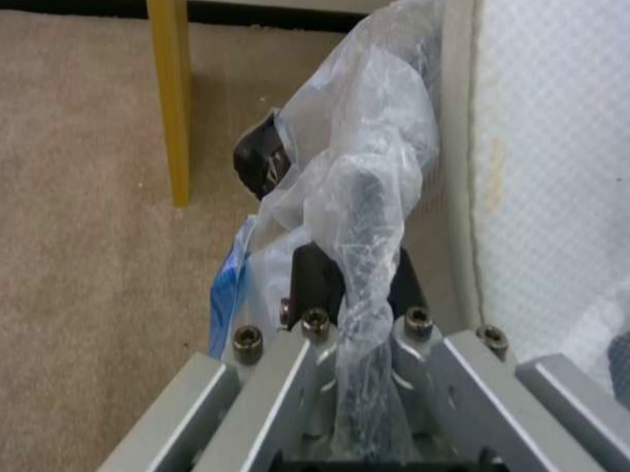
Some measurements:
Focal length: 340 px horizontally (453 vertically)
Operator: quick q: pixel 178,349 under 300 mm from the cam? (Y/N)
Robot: N.
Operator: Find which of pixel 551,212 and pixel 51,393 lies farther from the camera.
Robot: Of pixel 551,212 and pixel 51,393, the one sitting further away is pixel 51,393.
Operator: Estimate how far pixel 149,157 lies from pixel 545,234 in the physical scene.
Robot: The actual distance between pixel 545,234 and pixel 149,157 is close to 673 mm.
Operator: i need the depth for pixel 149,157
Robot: The distance from the camera to pixel 149,157 is 648 mm.
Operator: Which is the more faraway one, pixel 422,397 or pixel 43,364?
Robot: Ranking pixel 422,397 and pixel 43,364 by depth, the farther comes out as pixel 43,364.
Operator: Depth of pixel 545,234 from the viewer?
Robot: The range from the camera to pixel 545,234 is 112 mm.
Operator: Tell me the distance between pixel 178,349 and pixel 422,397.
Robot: The segment joining pixel 178,349 and pixel 422,397 has a length of 399 mm.
